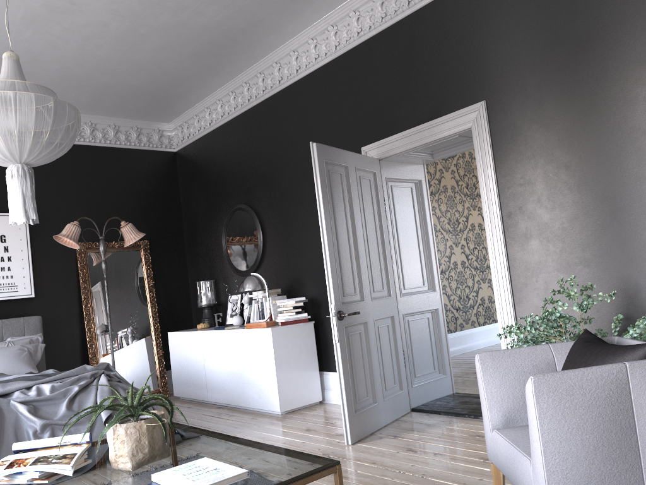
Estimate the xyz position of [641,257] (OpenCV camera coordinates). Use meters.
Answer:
(2.05, 0.02, 3.60)

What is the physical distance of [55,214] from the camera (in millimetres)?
7225

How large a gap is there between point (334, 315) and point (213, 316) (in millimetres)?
3560

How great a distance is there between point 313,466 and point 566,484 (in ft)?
3.02

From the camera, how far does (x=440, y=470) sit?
3517 mm

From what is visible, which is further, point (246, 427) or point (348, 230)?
point (246, 427)

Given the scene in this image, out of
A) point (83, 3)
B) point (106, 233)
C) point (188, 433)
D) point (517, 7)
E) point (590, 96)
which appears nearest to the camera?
point (188, 433)

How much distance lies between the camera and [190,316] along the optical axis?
8260 mm

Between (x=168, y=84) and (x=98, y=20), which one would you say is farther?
(x=168, y=84)

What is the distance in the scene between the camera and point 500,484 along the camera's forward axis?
274 cm

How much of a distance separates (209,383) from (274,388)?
4.38 ft

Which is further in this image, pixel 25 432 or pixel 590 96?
pixel 25 432

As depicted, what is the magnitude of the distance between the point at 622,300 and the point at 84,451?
10.9 feet

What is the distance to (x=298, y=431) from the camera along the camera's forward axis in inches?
194

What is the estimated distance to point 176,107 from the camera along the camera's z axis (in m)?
7.66

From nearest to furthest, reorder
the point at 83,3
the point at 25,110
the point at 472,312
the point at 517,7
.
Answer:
the point at 25,110, the point at 517,7, the point at 83,3, the point at 472,312

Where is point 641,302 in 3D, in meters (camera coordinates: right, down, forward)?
(2.06, 0.31, 3.61)

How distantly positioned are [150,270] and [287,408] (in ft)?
10.9

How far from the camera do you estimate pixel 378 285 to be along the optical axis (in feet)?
16.4

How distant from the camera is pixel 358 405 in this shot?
14.7 feet

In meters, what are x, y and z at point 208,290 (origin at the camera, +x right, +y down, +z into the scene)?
(-1.53, 0.50, 7.47)

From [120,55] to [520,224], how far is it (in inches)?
174

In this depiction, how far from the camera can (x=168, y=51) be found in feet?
19.5
